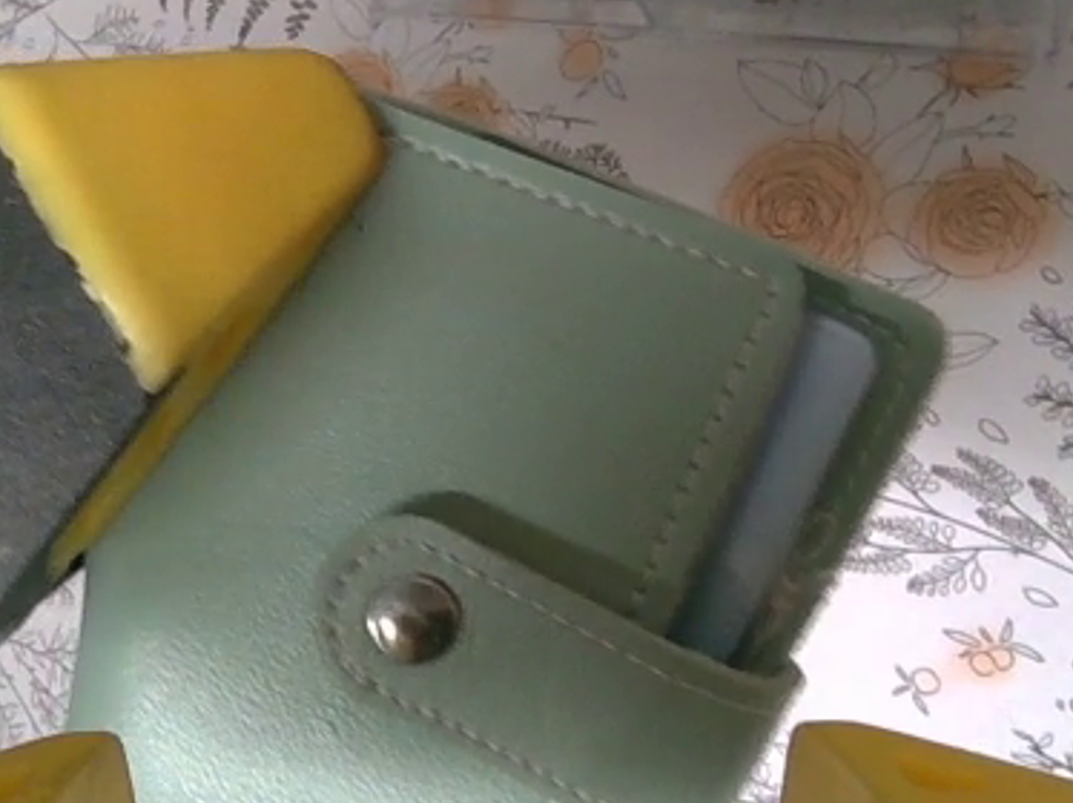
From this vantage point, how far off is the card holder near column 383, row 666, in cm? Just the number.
12.5
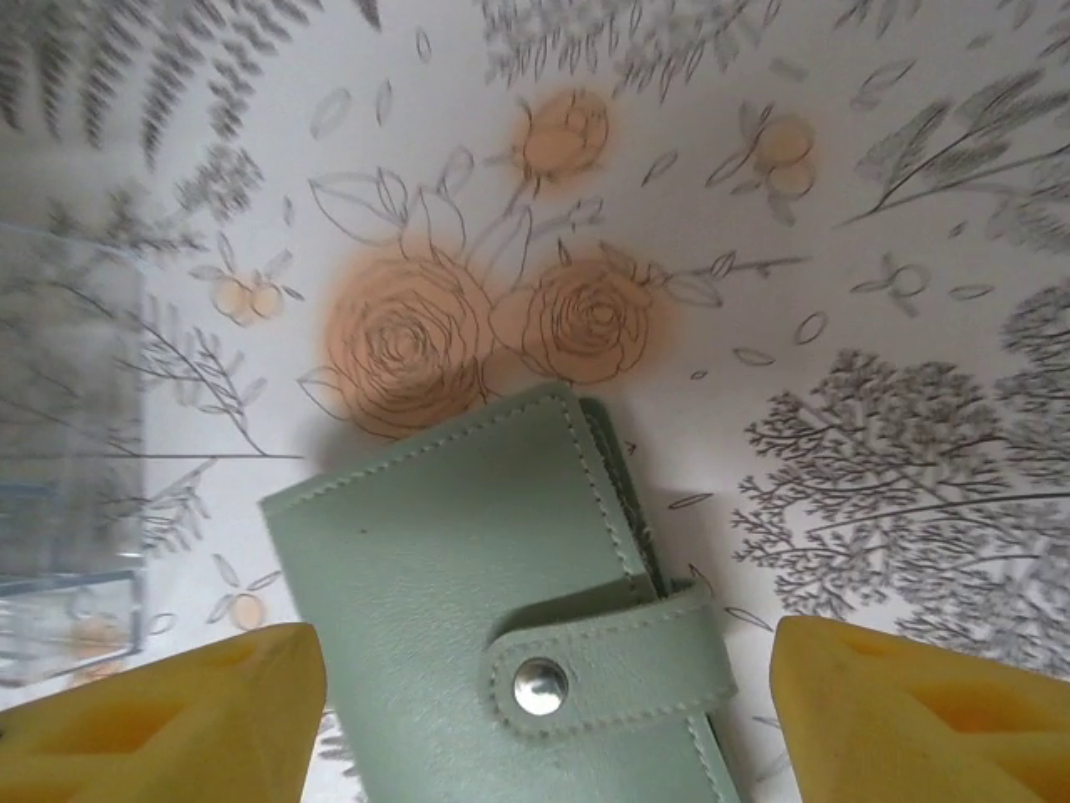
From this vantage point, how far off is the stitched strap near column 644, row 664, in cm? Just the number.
11.6
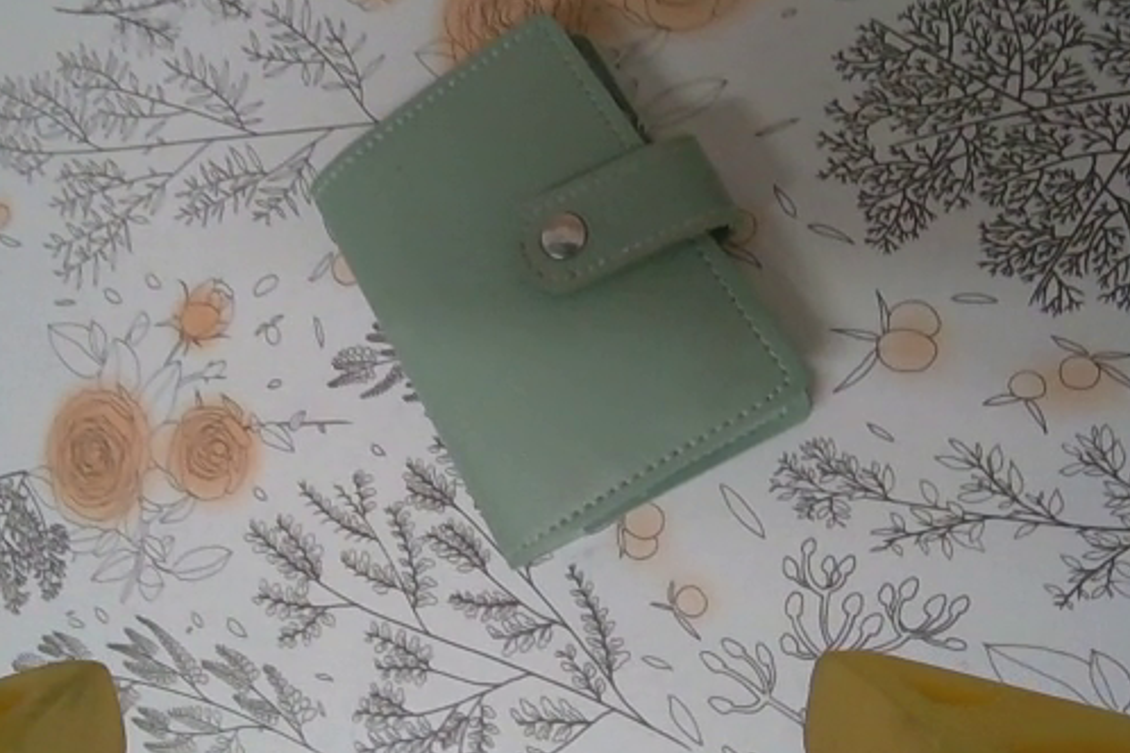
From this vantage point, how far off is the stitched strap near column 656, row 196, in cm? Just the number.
18.1
